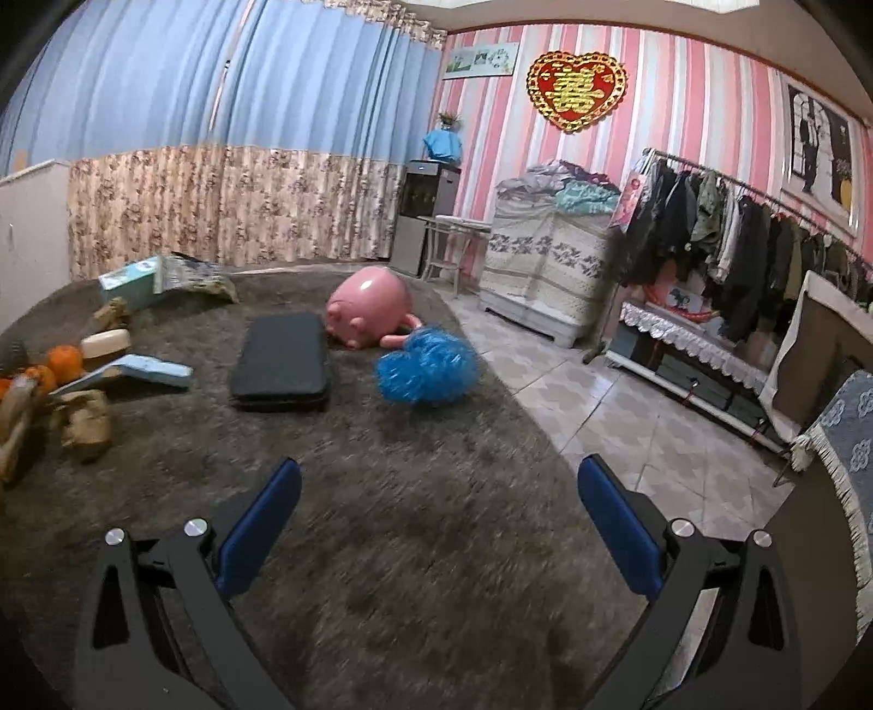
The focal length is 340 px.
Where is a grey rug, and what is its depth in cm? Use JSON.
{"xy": [441, 568], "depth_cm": 14.7}
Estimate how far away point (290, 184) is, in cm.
213.4
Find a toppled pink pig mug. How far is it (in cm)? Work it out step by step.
Pixel: (371, 304)
Opposite edges: (345, 343), (402, 281)
Size in pixels = √((402 − 345)² + (343 − 281)²) = 84 px
Actual size ≈ 8.8 cm
Depth = focal length × actual size ÷ size in pixels = 340 × 8.8 ÷ 84 = 35.6 cm
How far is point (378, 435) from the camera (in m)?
0.229
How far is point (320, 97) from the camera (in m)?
1.876
